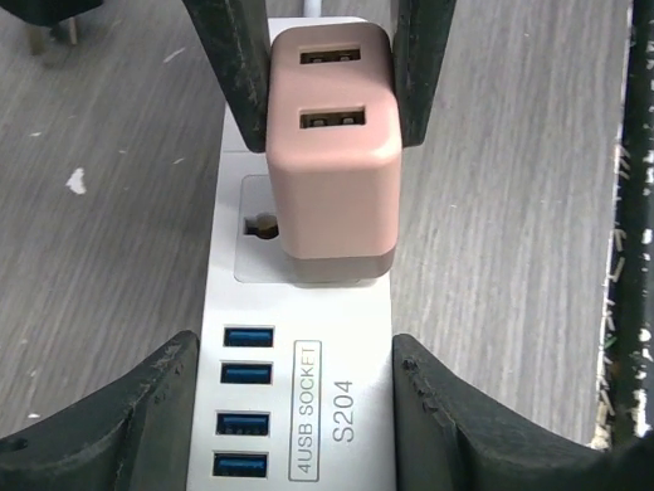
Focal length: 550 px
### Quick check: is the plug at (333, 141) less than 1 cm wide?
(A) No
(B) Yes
A

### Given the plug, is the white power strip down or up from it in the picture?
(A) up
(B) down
B

